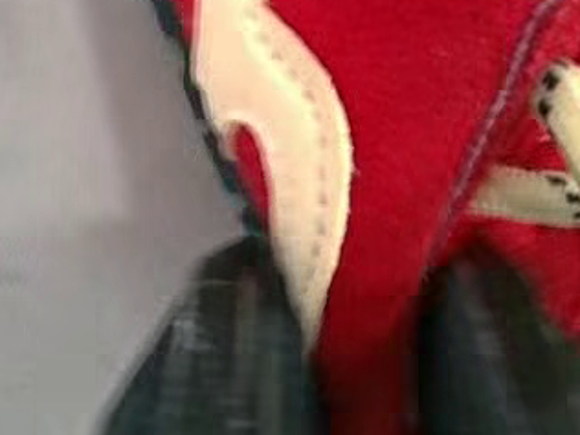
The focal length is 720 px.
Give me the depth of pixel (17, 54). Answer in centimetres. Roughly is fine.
10 cm.
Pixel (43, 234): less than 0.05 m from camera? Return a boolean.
False
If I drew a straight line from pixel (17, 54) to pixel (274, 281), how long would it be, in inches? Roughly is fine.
2 in.
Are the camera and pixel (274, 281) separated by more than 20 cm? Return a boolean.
False
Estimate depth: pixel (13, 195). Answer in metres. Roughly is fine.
0.10 m.
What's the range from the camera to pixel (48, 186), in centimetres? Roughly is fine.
10 cm.
